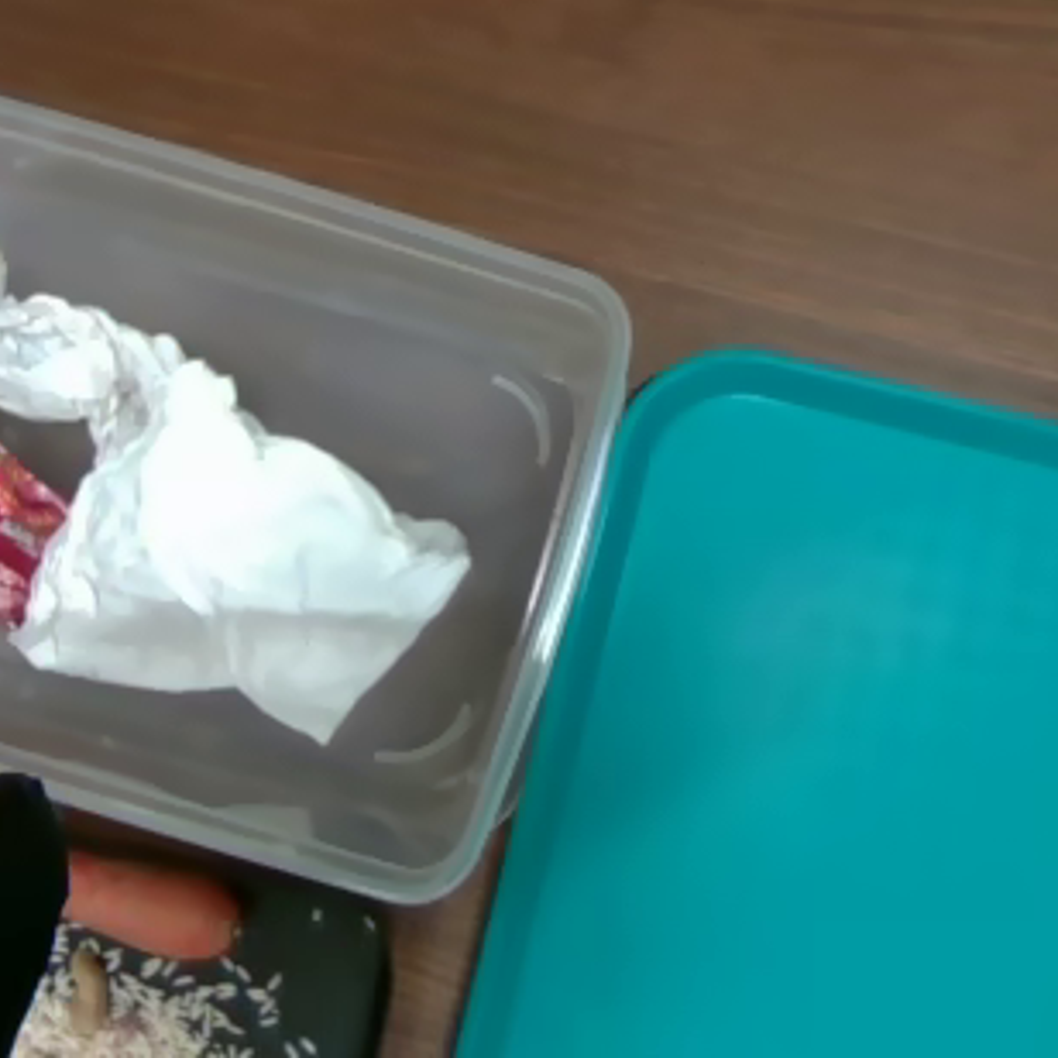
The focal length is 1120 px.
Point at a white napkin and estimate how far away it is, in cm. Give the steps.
Position in the image: (238, 575)
Edges: (43, 669), (232, 387)
Span in the image = √((232 − 43)² + (669 − 387)²) = 339 px
True span ≈ 10.8 cm
Depth = focal length × true span ÷ span in the image = 1120 × 10.8 ÷ 339 = 35.7 cm
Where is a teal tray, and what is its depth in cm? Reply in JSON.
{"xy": [963, 623], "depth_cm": 41.3}
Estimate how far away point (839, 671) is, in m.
0.409
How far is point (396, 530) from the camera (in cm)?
38.8
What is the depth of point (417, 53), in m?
0.452
